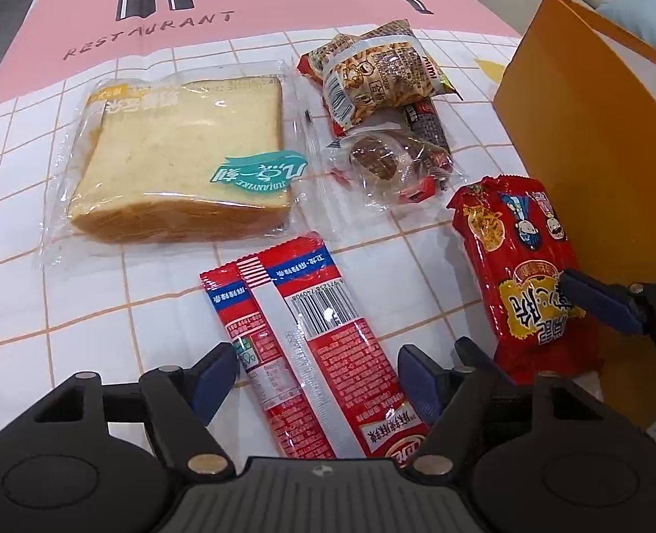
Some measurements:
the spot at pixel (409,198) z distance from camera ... 7.6 in
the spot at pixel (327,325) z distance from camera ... 6.7 in
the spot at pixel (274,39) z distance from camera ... 11.1 in
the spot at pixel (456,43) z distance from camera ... 12.9 in
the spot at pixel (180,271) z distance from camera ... 7.0 in
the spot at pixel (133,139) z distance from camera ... 7.0 in
